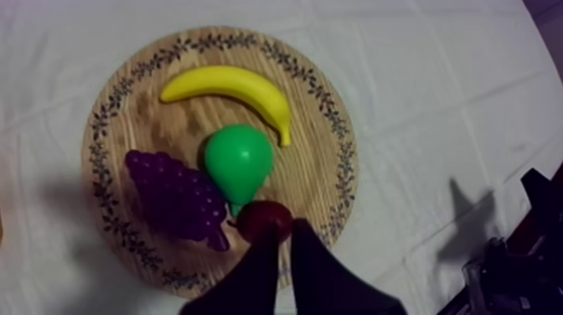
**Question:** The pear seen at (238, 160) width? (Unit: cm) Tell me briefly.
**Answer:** Measured across, the pear seen at (238, 160) comes to 6.7cm.

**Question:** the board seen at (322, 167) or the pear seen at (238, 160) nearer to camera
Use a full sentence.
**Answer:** Checking the board seen at (322, 167) against the pear seen at (238, 160), the one with less depth is the pear.

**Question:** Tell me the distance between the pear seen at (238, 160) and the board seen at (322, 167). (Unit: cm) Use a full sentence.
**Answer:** The vector from the pear seen at (238, 160) to the board seen at (322, 167) has a length of 12.4cm.

